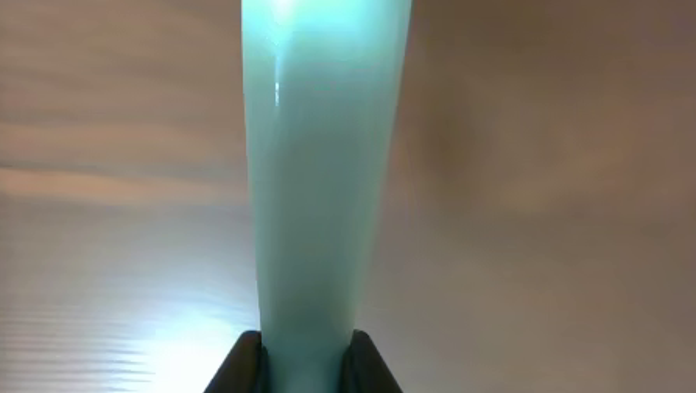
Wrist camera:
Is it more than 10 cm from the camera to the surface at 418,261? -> yes
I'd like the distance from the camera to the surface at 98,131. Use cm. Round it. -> 26 cm
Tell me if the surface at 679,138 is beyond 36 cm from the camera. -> no
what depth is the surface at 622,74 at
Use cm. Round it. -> 26 cm
